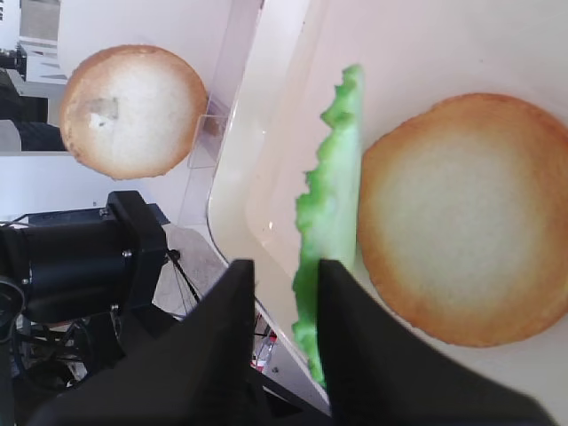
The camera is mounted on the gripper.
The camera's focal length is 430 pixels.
How far does the lettuce at pixel <333, 204> lie from the point of view of this shot in meters? Answer in JSON.
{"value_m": 0.124}
right of the claw: the lettuce at pixel <333, 204>? Answer in JSON.
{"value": true}
In the end effector frame, what up/down move lines me up with the lettuce at pixel <333, 204> in meters? Answer in JSON. Count up as positive.
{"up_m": 0.021}
